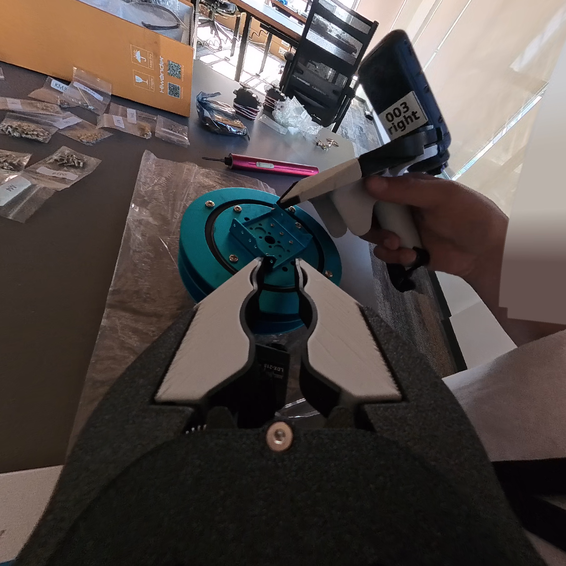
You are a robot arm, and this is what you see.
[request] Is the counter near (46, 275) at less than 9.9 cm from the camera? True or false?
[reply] False
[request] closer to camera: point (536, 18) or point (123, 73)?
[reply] Point (123, 73)
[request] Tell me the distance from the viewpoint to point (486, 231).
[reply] About 19.6 cm
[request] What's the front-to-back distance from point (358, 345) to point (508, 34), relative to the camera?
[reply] About 198.7 cm
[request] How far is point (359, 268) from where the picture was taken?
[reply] About 32.6 cm
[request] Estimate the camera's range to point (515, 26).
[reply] About 202.6 cm
